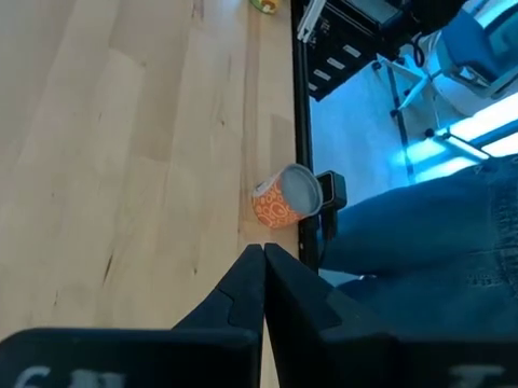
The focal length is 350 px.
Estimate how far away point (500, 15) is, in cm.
238.6
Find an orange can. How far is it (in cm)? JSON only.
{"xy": [286, 195], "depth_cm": 39.9}
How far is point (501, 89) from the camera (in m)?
2.325
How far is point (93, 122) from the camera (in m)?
0.366
